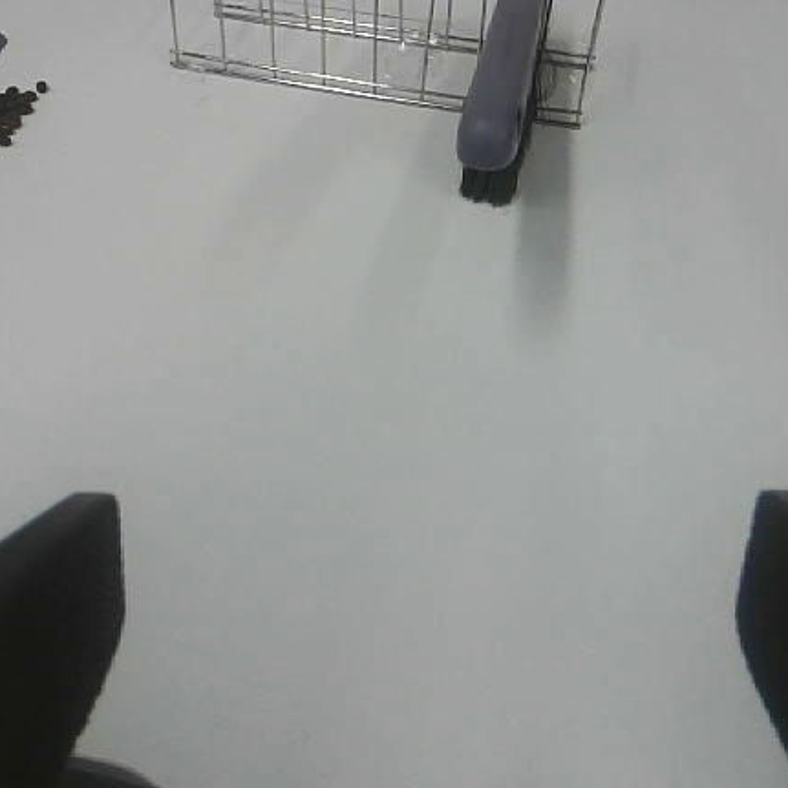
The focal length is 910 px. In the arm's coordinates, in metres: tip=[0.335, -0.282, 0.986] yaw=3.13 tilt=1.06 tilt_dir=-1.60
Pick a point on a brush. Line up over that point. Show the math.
Brush: at (503, 68)
Where the gripper would land: below the picture
Error right in the picture ≈ 0.050 m
Error up in the picture ≈ 0.357 m
Picture right, in the arm's axes = (cos(yaw), sin(yaw)) = (cos(3.13), sin(3.13)) = (-1.000, 0.012)
Picture up, in the arm's axes = (-sin(yaw), cos(yaw)) = (-0.012, -1.000)
Move = error right * picture right + error up * picture up = 0.050 * (-1.000, 0.012) + 0.357 * (-0.012, -1.000) = (-0.054, -0.356) m
New position = tip + move = (0.335, -0.282) + (-0.054, -0.356) = (0.281, -0.638) m
Distance to move = sqrt((-0.054)^2 + (-0.356)^2) = 0.360 m
Lined up before the move (within 0.02 m)? 0.360 >= 0.02, so no
